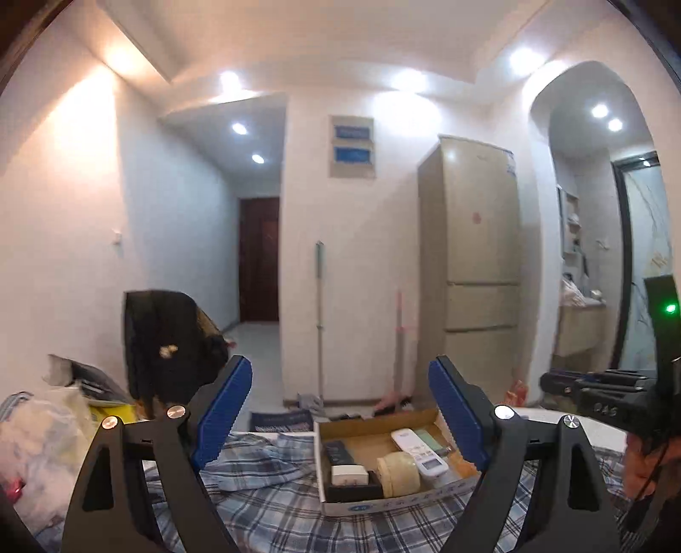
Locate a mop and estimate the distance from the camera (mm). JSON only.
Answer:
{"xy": [320, 319], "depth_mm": 1693}

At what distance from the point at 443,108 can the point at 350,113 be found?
30.65 inches

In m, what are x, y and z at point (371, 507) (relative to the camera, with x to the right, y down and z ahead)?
(0.039, 0.275, 0.239)

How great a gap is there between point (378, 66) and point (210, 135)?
1.888 m

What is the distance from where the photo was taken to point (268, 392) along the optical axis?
1.947 metres

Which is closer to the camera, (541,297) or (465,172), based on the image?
(465,172)

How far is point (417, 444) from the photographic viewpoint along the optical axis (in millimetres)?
352

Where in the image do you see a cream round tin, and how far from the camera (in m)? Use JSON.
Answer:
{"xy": [399, 468], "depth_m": 0.262}

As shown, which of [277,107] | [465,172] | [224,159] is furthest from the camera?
[224,159]

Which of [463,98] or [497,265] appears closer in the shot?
[497,265]

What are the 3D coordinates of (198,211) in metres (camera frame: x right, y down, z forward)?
(-1.696, -0.915, 2.728)

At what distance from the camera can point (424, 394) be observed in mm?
1534

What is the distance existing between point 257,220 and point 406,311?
3280mm

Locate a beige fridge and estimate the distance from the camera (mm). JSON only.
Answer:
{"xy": [477, 255], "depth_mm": 1232}

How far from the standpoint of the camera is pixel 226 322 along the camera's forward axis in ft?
12.037

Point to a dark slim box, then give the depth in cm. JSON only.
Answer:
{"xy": [336, 453], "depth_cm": 35.1}

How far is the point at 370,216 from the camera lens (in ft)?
5.510

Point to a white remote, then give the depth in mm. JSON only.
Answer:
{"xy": [419, 452], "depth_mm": 328}

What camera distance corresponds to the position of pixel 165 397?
3.710 ft

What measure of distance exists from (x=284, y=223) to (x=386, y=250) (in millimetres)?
698

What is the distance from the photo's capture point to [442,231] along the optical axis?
1.287m

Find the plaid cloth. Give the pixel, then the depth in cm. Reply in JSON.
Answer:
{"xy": [273, 506], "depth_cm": 24.8}

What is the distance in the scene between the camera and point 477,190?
1.199 metres
